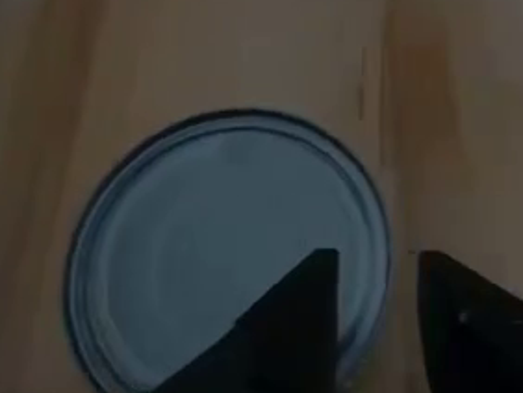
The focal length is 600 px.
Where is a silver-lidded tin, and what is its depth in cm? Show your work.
Pixel: (242, 191)
Edge pixels: (68, 258), (389, 243)
Apparent size = √((389 - 68)² + (258 - 243)²) = 321 px
Real size ≈ 8.0 cm
Depth = focal length × real size / apparent size = 600 × 8.0 / 321 = 15.0 cm
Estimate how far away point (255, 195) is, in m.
0.154
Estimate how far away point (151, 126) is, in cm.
20.7
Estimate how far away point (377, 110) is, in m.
0.196
